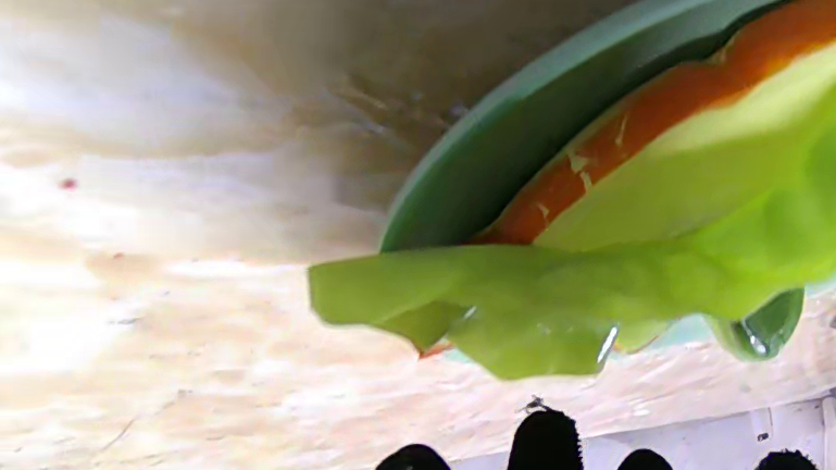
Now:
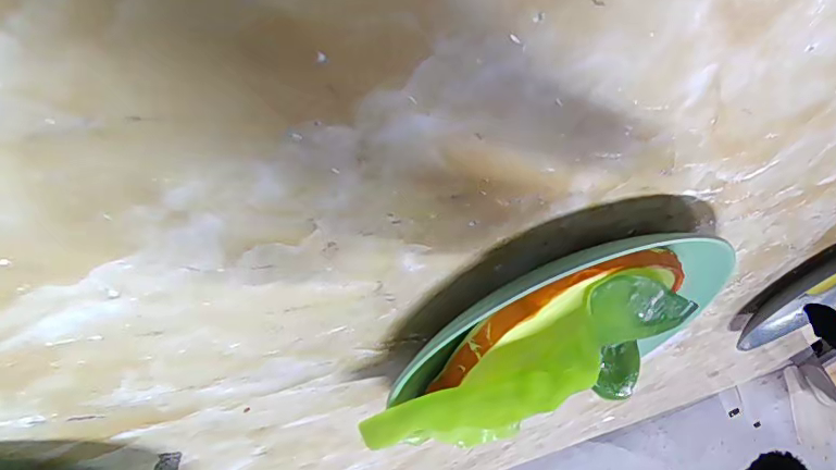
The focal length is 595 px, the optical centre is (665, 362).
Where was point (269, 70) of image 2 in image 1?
out of view
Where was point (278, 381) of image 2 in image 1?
[149, 129]
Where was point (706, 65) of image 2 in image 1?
out of view
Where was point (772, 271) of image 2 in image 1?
out of view
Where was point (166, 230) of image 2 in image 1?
out of view
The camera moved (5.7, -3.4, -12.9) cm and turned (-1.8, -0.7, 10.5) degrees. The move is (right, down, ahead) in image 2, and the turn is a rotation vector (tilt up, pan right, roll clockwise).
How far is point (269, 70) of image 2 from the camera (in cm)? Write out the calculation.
Match in image 1: out of view, so can't triangulate
Depth ≈ 11.5 cm
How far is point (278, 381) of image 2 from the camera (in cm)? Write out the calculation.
Match in image 1: (149, 129)
Lens distortion: small
Corrected for the turn = (149, 129) rotated by (1.8, 0.7, -10.5) degrees = (121, 208)
Shift in y = 208 − 381 = -173 px
Pixels from centre = 208 − 362 = -154 px
Depth = (focal length × move down − pixels from centre × move ahead) / shift = (595 × (-3.4) − (-154) × (-12.9)) / (-173) = (-2023 − 1986.6) / (-173) = -4009.6 / (-173) = 23.2 cm
